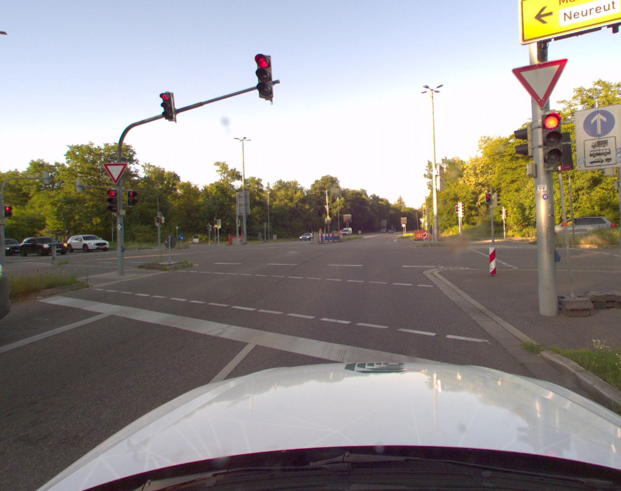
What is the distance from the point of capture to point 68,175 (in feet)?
231

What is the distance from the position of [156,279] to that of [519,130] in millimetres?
11449

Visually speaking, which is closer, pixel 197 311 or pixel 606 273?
pixel 197 311

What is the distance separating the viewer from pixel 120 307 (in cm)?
802

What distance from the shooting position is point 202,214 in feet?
227

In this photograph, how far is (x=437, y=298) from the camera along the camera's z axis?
7.13 meters

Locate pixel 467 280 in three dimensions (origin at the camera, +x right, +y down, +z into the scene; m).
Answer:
(4.15, 0.93, 9.08)

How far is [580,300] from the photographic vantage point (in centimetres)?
517

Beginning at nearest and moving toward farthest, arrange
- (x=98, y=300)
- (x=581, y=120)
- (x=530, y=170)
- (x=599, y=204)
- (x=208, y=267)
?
1. (x=581, y=120)
2. (x=530, y=170)
3. (x=98, y=300)
4. (x=208, y=267)
5. (x=599, y=204)

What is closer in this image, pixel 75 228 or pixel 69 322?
pixel 69 322

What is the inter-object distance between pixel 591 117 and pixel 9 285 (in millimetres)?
8739

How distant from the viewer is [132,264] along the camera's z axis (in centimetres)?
1968

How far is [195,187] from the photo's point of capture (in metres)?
76.1

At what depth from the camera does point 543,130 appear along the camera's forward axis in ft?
16.7

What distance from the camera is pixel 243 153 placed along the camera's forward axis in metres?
51.8

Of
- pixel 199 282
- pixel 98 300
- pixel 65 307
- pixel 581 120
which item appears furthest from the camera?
pixel 199 282

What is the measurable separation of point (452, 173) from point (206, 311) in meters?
74.7

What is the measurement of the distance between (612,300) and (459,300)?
2575 mm

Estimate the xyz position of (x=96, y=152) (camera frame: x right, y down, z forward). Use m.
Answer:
(-37.62, -16.87, 72.30)

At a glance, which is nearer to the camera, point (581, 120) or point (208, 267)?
point (581, 120)

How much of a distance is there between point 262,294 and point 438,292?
397cm

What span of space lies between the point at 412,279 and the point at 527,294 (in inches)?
127

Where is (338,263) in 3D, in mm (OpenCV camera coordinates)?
(1273, 715, 15148)
